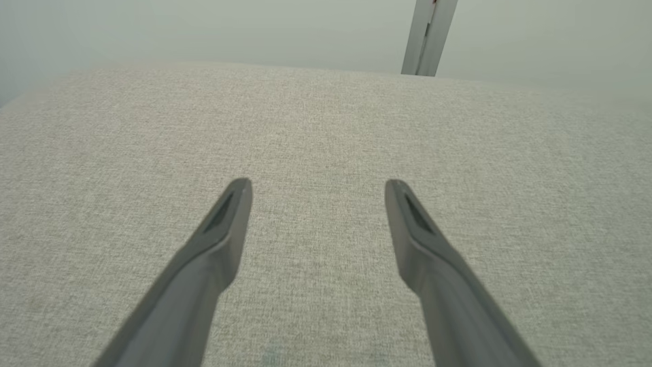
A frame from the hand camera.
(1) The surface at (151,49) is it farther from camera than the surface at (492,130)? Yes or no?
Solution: Yes.
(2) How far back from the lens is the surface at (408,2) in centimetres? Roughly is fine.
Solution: 60 cm.
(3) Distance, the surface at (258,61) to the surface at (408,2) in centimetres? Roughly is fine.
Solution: 30 cm.
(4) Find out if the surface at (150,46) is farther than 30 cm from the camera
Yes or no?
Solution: Yes.
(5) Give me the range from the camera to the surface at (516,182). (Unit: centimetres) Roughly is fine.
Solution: 25 cm.
